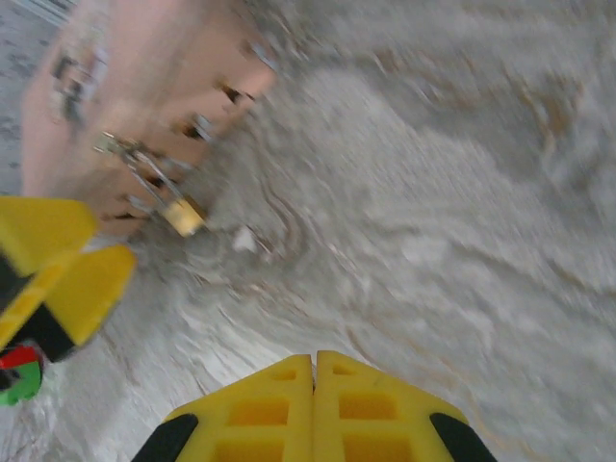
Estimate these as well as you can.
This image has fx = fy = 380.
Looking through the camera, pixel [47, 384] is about 0.416 m away.
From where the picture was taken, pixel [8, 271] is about 0.117 m away.
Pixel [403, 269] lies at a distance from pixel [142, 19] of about 0.227 m.
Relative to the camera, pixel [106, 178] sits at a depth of 0.296 m.
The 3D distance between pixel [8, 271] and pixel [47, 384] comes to 0.393 m.
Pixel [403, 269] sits 0.196 m from the camera.
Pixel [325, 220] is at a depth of 0.232 m.
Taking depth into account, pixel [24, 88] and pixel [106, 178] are 0.492 m apart.
